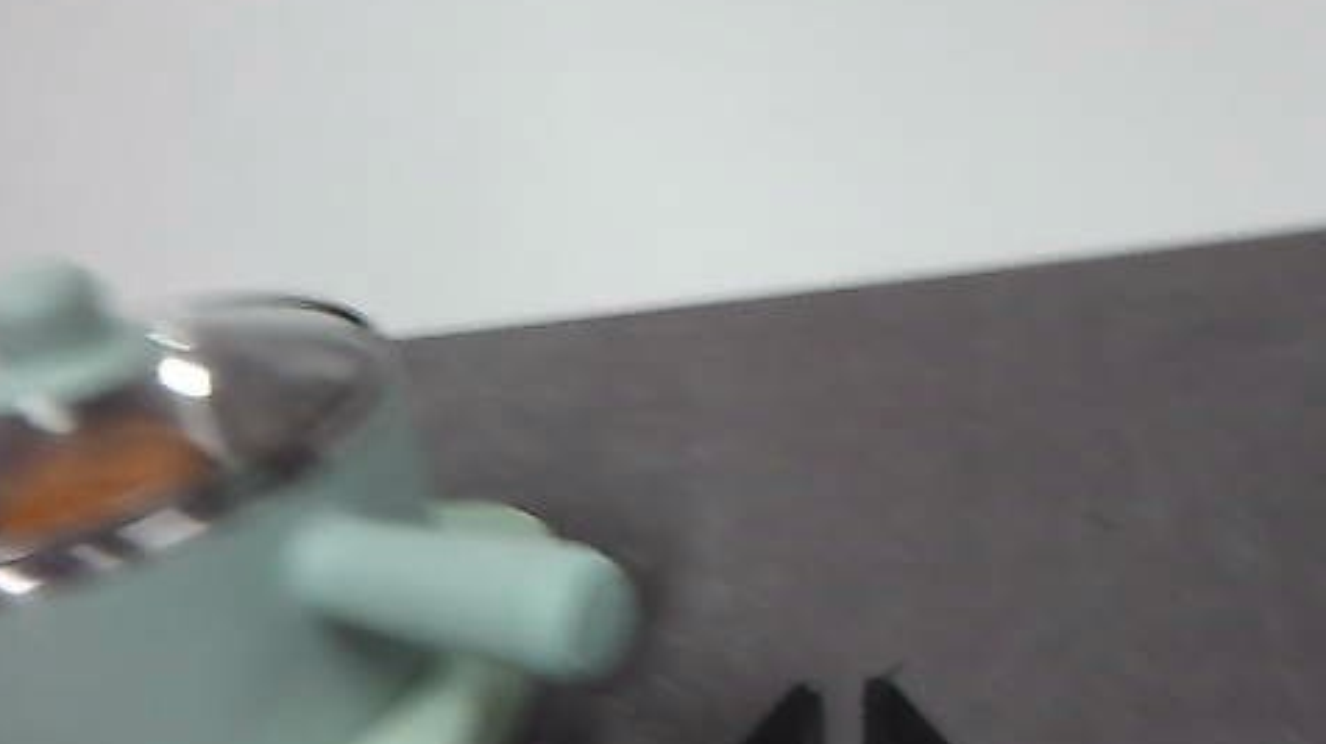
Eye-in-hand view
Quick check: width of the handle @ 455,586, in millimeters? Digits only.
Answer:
29
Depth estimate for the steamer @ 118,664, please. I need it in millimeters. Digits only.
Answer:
294
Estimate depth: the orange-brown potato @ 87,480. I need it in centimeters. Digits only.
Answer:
32.6
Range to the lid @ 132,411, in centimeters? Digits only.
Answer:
33.3
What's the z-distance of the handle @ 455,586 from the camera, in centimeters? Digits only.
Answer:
29.4
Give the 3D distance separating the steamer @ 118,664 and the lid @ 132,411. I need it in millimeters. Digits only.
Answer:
74
